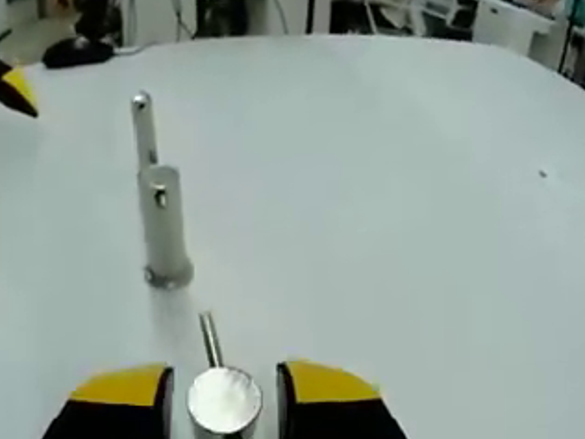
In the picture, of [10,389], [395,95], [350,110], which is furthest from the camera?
[395,95]

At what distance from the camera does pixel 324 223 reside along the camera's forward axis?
0.844 ft

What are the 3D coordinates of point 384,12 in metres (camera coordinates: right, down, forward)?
(0.606, -1.222, 2.100)

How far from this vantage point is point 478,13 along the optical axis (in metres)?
2.882

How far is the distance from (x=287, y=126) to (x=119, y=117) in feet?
0.544

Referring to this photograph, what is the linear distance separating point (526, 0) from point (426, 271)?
4.733 meters

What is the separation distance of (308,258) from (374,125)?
206 mm

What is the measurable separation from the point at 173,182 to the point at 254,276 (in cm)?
7.5

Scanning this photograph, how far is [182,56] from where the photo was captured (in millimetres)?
515

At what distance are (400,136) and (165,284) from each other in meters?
0.271

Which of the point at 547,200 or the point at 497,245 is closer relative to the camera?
the point at 497,245

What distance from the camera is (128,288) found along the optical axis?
19.6 centimetres

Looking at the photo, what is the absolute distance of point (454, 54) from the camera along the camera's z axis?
69.2 cm

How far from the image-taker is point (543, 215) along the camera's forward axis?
29.3 cm

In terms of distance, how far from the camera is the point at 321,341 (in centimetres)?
18.7

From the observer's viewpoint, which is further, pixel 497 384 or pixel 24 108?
pixel 24 108

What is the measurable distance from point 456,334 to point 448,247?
71mm

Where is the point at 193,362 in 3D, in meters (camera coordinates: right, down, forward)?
(-0.043, 0.066, 0.168)

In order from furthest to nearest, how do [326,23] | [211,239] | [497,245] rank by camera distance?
[326,23]
[497,245]
[211,239]

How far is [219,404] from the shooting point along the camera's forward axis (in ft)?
0.309

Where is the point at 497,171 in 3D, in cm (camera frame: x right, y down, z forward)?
(19.9, -4.1, 34.0)

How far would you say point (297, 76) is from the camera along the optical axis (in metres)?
0.473

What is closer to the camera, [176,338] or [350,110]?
[176,338]
